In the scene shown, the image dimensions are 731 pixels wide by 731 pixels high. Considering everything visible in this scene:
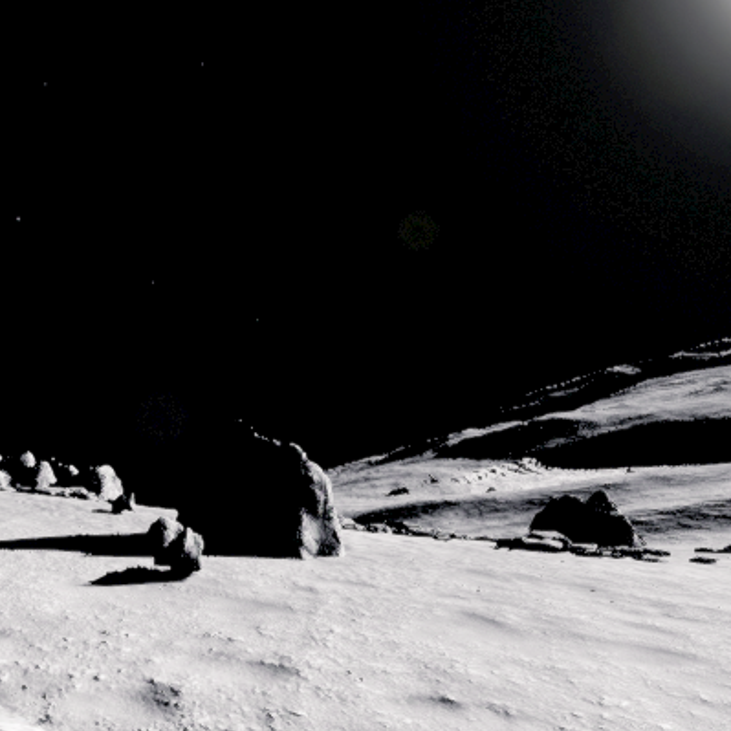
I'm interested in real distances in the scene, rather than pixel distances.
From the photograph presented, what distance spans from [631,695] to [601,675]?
18.4 inches

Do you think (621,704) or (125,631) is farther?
(125,631)

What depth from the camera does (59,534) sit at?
35.8 ft

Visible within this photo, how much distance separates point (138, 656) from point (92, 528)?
8112 millimetres

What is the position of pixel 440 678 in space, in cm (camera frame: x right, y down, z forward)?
(58, 260, 527)

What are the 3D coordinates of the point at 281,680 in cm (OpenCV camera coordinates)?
(-72, 251, 492)

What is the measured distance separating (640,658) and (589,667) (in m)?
0.80

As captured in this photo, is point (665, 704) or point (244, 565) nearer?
point (665, 704)

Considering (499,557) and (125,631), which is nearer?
(125,631)

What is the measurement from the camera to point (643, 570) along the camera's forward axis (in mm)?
13424

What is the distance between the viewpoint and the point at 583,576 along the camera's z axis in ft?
39.4

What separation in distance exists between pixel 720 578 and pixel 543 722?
10.3m

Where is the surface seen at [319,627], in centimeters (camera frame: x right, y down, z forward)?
(-55, 278, 655)

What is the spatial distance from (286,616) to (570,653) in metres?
2.97

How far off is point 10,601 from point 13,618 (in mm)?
626

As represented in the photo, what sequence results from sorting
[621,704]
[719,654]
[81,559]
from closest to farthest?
[621,704], [719,654], [81,559]

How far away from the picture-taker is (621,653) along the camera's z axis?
257 inches

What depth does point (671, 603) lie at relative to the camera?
9.65m

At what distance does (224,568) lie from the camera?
9344 millimetres

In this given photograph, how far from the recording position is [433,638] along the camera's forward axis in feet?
21.2

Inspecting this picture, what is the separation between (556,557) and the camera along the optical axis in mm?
15386

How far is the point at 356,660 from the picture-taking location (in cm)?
556

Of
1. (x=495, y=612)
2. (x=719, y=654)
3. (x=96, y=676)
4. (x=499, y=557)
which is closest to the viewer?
(x=96, y=676)
